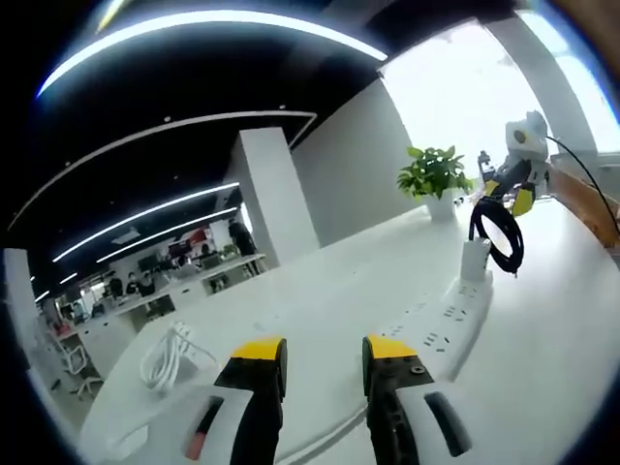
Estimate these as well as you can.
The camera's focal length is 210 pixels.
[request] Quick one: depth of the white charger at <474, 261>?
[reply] 0.199 m
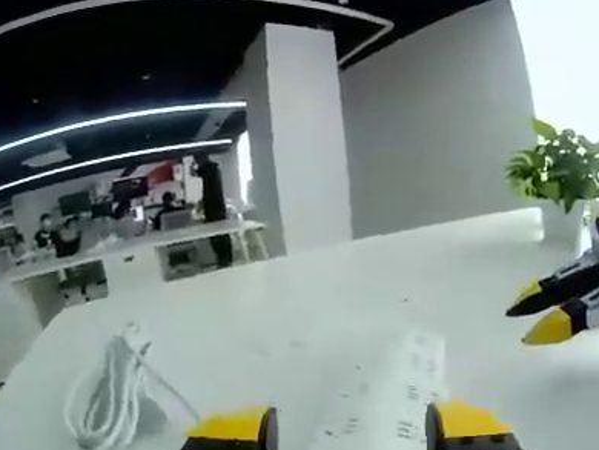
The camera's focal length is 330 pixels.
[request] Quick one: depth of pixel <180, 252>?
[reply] 3.512 m
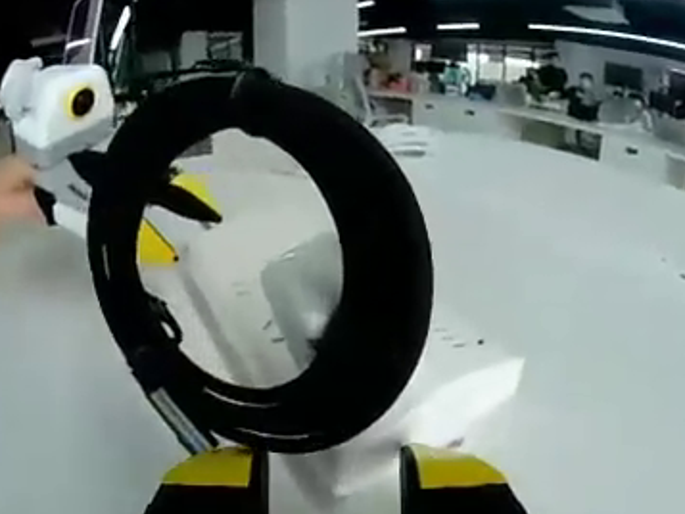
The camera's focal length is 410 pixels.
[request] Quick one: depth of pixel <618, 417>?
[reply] 0.145 m
